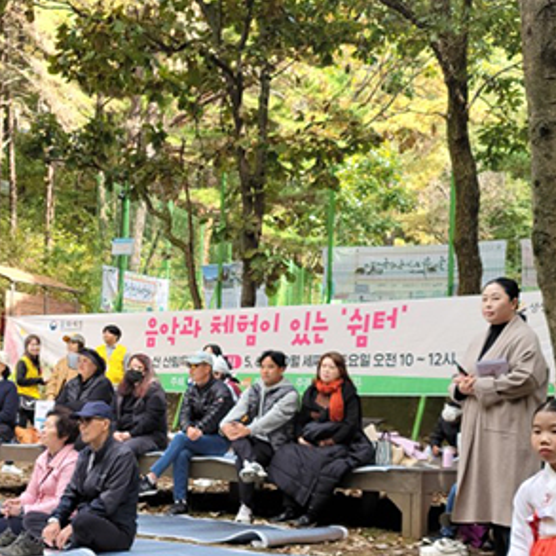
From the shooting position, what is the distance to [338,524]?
8.91m

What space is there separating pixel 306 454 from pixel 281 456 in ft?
0.93

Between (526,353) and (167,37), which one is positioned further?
(167,37)

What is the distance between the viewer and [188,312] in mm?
12968

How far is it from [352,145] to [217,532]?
5.65 meters

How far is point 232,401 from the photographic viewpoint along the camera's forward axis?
32.7 feet

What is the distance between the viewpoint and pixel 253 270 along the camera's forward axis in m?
12.3

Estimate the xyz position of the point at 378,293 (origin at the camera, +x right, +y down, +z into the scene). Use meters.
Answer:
(1.24, 0.20, 13.01)

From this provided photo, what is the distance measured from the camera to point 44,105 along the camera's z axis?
2156 centimetres

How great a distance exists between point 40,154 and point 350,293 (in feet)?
13.9

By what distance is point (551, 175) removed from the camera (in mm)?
4904

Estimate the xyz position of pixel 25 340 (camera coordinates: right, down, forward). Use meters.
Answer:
(-3.27, 0.81, 13.06)

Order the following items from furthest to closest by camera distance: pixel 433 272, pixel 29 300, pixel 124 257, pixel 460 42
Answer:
pixel 29 300, pixel 124 257, pixel 433 272, pixel 460 42

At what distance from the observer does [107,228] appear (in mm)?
20806

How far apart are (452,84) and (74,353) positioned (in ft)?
16.9

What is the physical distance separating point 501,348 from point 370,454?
2072 millimetres

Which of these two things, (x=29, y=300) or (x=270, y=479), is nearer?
(x=270, y=479)

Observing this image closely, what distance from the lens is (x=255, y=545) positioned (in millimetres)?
7758

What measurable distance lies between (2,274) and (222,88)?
1120cm

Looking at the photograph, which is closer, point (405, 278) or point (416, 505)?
point (416, 505)

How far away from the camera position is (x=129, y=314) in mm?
13578

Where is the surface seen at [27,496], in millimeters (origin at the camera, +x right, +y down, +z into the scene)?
(-1860, 1625, 7425)

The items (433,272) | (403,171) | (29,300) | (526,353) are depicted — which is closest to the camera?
(526,353)
